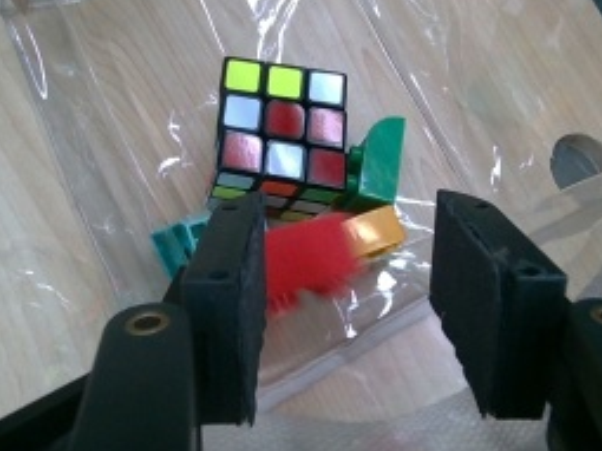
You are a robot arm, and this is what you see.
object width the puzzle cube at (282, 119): 0.053 m.
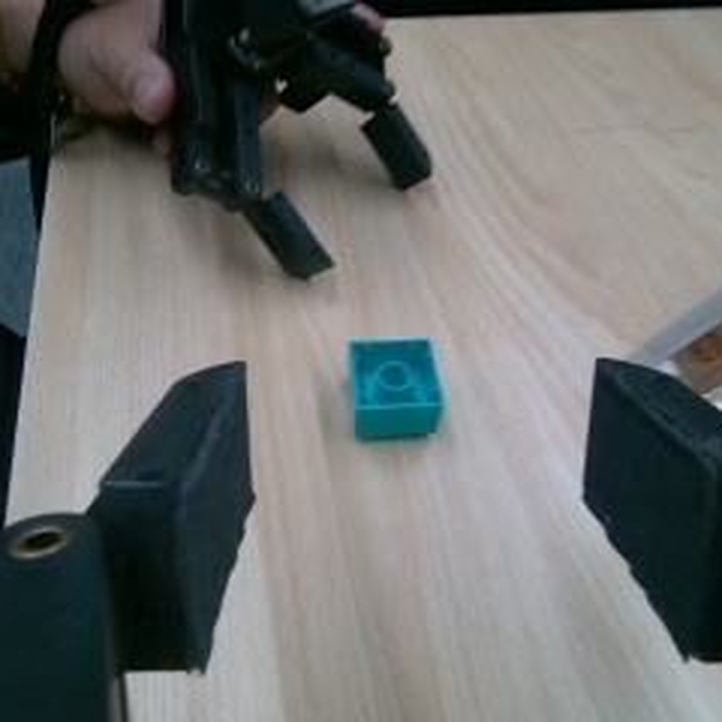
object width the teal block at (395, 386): 0.033 m.
